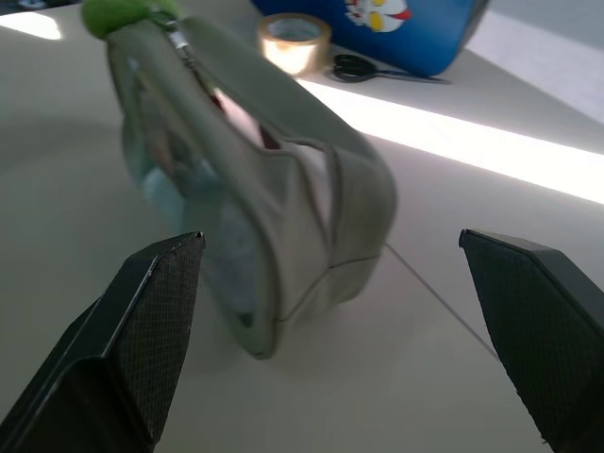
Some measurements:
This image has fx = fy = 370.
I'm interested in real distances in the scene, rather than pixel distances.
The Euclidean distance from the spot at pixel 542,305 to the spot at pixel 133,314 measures seven centimetres.
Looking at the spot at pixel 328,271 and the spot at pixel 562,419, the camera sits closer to the spot at pixel 562,419.
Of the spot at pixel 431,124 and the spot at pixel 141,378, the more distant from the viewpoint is the spot at pixel 431,124.
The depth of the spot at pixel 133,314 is six centimetres.
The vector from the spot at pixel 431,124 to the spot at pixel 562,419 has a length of forty-six centimetres.
